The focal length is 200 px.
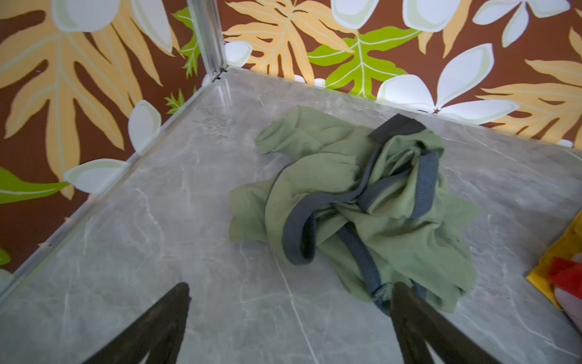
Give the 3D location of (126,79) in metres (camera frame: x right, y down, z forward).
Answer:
(-0.246, -0.141, 0.305)

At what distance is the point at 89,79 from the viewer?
261 mm

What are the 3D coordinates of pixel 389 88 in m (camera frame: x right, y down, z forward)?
(0.195, -0.169, 0.401)

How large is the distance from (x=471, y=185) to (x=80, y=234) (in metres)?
0.502

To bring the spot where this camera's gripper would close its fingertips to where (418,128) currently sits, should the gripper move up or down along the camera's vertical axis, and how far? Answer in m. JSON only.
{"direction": "up", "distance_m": 0.097}

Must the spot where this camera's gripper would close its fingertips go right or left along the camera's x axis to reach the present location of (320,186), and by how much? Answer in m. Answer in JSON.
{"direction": "right", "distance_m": 0.032}

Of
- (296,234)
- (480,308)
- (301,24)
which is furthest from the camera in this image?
(301,24)

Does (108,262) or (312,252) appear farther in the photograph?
(108,262)

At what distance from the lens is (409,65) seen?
36.2cm

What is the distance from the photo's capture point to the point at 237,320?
0.632 feet

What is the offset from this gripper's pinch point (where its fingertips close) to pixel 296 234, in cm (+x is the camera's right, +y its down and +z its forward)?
(0.7, -0.8, 8.0)

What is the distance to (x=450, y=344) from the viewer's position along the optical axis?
2.40 inches

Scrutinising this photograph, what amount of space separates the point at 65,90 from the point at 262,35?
0.319 metres

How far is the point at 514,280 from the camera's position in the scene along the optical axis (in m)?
0.222

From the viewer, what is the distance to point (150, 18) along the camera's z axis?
0.316 m

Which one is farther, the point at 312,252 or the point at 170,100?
the point at 170,100

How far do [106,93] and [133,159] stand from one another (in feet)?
0.340

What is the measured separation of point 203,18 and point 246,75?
0.122 metres

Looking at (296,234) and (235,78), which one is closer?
(296,234)

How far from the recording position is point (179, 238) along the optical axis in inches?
9.14

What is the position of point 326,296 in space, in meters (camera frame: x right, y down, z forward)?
(0.037, 0.111, 0.207)

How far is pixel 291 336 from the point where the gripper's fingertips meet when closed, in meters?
0.126

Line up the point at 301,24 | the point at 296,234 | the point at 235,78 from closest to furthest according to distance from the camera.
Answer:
the point at 296,234
the point at 301,24
the point at 235,78

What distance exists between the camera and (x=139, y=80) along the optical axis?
32.4cm

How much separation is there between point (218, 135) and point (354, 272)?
263mm

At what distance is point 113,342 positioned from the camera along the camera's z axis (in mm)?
62

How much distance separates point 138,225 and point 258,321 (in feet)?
0.567
